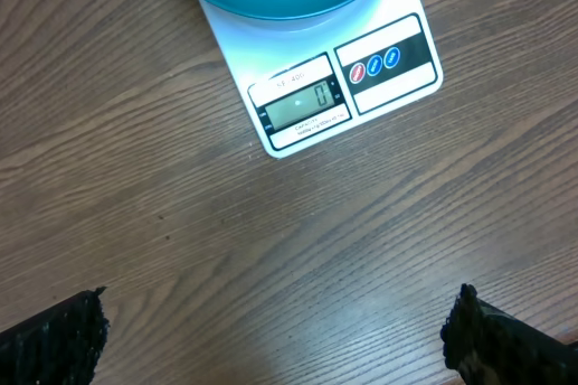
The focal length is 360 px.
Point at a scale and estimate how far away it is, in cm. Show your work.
Location: (332, 67)
Edge pixels: (235, 81), (420, 2)
Size in pixels = sqrt((420 - 235)^2 + (81 - 2)^2) = 201 px
Actual size: about 15.2 cm
Depth = focal length * actual size / size in pixels = 360 * 15.2 / 201 = 27.2 cm
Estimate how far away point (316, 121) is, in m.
0.290
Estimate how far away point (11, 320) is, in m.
0.336
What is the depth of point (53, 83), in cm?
30.7
